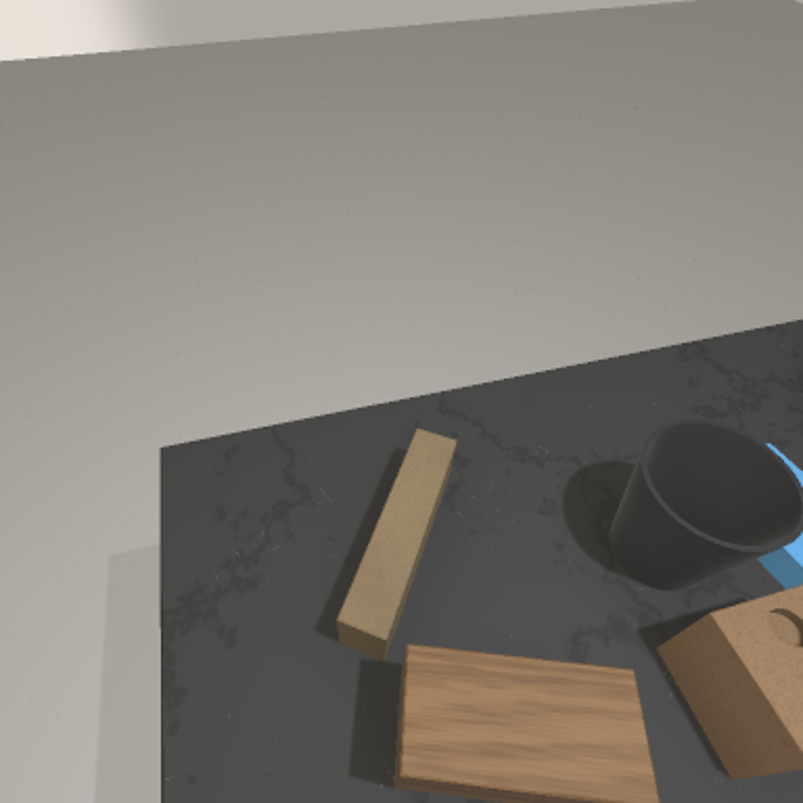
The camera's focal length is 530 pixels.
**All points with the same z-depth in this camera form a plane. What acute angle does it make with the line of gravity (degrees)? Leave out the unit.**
50

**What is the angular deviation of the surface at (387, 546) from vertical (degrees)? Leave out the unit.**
90

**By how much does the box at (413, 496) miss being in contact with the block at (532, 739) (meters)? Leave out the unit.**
0.012

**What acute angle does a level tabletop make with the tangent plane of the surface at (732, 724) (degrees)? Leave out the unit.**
90

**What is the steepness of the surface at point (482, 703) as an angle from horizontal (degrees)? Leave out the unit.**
0

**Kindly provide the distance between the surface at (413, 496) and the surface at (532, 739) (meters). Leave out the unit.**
0.141

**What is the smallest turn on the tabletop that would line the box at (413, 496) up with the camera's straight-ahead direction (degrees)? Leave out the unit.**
16

